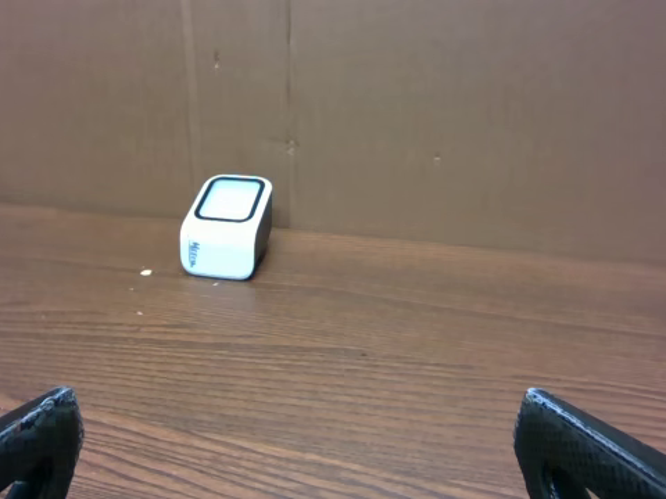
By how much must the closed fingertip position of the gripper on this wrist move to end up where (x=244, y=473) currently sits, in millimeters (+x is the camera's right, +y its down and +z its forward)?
(-49, 111, 194)

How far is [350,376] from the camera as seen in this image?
1.241 feet

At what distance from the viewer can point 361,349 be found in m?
0.412

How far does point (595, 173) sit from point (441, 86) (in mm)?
213

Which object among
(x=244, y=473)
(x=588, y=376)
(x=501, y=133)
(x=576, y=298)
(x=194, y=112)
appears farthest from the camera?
(x=194, y=112)

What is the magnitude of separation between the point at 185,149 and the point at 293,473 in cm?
48.8

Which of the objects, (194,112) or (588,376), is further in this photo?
(194,112)

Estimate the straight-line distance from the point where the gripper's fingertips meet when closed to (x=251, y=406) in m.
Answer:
0.266

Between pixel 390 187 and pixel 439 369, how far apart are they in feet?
0.939

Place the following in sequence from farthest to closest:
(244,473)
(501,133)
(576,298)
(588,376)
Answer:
1. (501,133)
2. (576,298)
3. (588,376)
4. (244,473)

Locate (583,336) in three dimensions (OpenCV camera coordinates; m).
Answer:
(0.238, 0.083, 0.448)

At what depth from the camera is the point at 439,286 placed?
20.53 inches

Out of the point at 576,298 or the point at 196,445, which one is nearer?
the point at 196,445

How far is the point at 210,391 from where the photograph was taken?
353mm

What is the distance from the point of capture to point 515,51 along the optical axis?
1.724 ft

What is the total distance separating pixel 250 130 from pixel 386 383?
39.3 centimetres

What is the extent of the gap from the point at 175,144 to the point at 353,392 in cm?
45.3

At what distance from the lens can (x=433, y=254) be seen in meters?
0.597

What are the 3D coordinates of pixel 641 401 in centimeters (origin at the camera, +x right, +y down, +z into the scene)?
(24.1, 12.0, 37.2)

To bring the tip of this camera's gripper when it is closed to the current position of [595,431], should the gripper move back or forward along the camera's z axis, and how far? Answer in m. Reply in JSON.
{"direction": "back", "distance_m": 0.019}

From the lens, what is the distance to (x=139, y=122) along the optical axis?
0.630m

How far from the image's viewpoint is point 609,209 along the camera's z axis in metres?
0.581

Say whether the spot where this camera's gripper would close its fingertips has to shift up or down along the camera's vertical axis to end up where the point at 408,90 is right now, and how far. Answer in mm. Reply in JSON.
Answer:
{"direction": "up", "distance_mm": 229}

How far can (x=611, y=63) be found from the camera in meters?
0.517

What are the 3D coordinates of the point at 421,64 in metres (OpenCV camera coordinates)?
(0.104, -0.221, 0.545)

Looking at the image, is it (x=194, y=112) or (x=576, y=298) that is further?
(x=194, y=112)

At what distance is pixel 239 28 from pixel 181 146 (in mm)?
182
